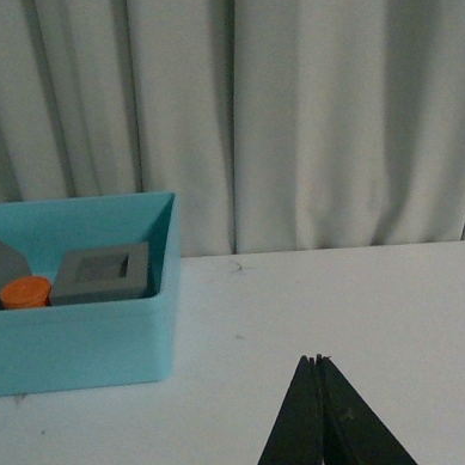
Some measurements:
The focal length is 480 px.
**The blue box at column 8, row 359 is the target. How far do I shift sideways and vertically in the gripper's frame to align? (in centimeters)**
22.9 cm to the left, 21.6 cm down

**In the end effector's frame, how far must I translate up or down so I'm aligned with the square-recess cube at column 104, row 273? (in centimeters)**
18.2 cm down

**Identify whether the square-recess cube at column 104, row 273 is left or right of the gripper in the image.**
left

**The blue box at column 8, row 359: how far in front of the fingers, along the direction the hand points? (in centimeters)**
~24.2 cm

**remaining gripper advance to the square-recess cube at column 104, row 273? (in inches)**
~13.1 in

